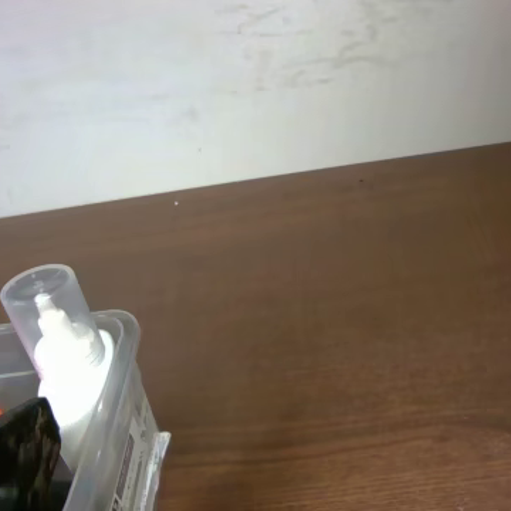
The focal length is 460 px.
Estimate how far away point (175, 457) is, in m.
0.283
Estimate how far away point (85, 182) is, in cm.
61.4
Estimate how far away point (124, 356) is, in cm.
22.4
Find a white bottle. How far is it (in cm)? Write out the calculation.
Position in the image: (73, 352)
Edge pixels: (42, 381), (104, 383)
Span in pixels = sqrt((104 - 42)^2 + (383 - 381)^2) = 62 px
Physical span: about 2.6 cm
Distance = focal length * physical span / span in pixels = 460 * 2.6 / 62 = 19.3 cm
